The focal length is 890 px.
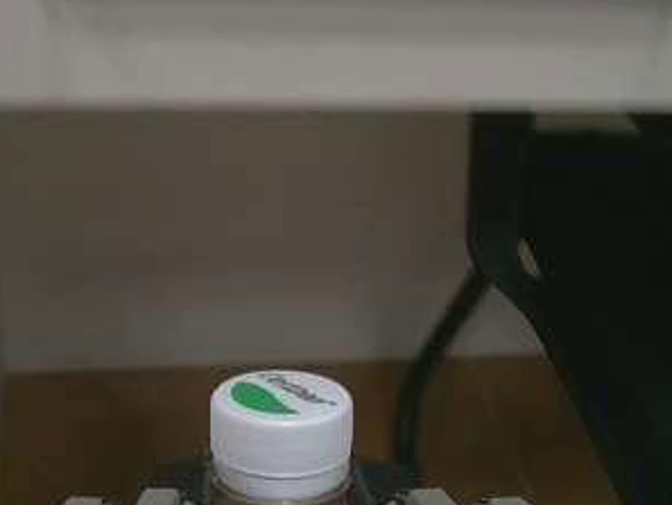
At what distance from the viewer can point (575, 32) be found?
0.338m

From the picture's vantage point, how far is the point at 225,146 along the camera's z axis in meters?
0.842

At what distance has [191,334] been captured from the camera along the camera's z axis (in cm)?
95.9

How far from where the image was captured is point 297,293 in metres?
0.955

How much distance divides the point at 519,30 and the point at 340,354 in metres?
0.708

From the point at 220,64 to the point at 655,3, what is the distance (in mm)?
158

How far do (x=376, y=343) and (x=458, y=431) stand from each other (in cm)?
13.1

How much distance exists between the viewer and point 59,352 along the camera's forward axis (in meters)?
0.943

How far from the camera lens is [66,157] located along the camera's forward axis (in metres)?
0.818

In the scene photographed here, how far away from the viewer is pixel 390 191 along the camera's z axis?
912mm

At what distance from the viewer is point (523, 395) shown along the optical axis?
103.1 centimetres

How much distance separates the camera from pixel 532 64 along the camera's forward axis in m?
0.342

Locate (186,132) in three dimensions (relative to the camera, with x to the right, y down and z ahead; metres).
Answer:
(-0.141, -0.112, 0.824)

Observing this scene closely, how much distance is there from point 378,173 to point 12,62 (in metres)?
0.620

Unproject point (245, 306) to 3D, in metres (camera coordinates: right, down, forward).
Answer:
(-0.099, 0.059, 0.954)

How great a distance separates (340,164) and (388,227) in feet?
0.305

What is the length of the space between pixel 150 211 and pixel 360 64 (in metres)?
0.576

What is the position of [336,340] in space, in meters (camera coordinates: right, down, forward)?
(-0.002, 0.100, 1.000)
